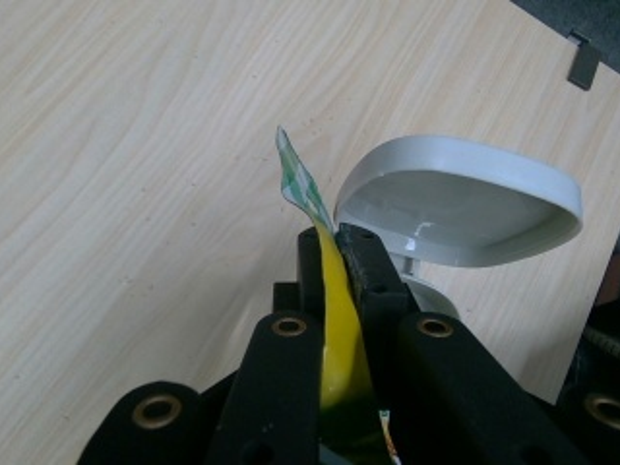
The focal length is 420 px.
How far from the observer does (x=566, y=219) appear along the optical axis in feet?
0.433

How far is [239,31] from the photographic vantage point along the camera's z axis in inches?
12.46

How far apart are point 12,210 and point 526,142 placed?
0.376 metres

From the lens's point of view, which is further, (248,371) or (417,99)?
(417,99)

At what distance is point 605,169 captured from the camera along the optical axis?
13.91 inches

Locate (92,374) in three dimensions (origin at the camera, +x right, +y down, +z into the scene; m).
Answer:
(-0.130, 0.085, 0.245)

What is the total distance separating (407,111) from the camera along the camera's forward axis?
32.9 centimetres

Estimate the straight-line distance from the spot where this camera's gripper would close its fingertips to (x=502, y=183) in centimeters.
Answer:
5.1

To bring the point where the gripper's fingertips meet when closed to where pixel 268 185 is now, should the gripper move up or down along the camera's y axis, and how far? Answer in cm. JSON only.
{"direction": "up", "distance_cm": 4.1}

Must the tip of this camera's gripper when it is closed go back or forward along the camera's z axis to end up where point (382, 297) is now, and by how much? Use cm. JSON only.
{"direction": "back", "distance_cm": 3.1}

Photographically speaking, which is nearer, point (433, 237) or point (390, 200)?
point (390, 200)

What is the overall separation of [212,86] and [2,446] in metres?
0.258

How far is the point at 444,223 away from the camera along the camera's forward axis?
0.548 feet

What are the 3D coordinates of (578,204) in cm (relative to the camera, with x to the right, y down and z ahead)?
(7.9, -0.8, 12.6)

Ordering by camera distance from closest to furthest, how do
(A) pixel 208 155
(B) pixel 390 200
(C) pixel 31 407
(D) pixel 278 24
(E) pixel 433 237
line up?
(B) pixel 390 200 < (E) pixel 433 237 < (C) pixel 31 407 < (A) pixel 208 155 < (D) pixel 278 24

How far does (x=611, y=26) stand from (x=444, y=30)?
4.187ft

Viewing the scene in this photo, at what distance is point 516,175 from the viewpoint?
119 mm

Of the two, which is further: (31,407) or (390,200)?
(31,407)

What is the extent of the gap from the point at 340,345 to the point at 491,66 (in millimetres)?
349

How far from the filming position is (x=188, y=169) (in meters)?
0.285

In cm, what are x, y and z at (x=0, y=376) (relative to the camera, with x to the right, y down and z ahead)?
(-17.8, 8.3, 23.5)

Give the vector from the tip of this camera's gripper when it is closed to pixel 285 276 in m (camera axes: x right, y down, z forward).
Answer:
(-0.023, 0.022, 0.168)

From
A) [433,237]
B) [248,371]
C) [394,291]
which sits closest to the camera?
[248,371]

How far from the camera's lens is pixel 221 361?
0.261 meters

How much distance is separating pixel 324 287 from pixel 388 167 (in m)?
0.050

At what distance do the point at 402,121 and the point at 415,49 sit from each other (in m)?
0.067

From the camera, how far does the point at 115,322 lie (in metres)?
0.254
